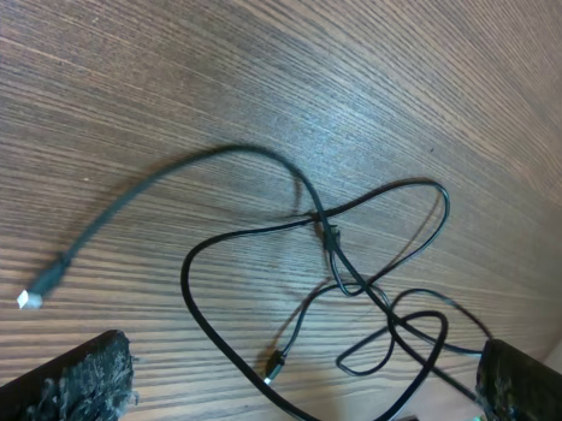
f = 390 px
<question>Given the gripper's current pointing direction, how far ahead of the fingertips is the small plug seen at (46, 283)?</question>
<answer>approx. 7.5 cm</answer>
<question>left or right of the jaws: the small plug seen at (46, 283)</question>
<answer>left</answer>
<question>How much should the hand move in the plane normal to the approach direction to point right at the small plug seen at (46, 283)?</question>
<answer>left by 12.0 cm and down by 3.3 cm</answer>
